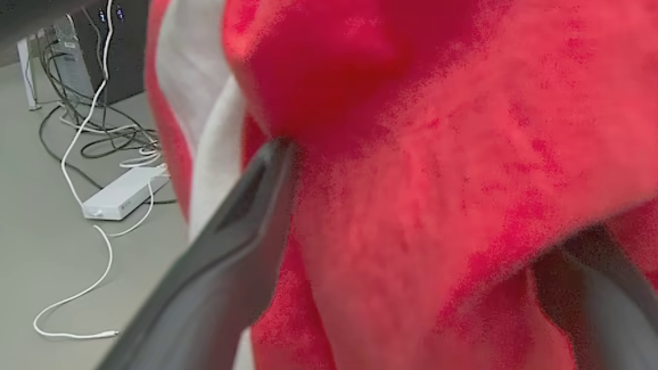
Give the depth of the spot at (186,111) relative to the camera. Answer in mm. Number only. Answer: 127
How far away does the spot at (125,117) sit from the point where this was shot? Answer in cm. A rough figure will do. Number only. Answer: 183
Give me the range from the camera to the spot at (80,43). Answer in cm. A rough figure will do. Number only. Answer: 172
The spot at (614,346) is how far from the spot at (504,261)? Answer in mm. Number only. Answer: 17
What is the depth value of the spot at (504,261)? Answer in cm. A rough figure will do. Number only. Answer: 7
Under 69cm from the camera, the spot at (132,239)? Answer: no
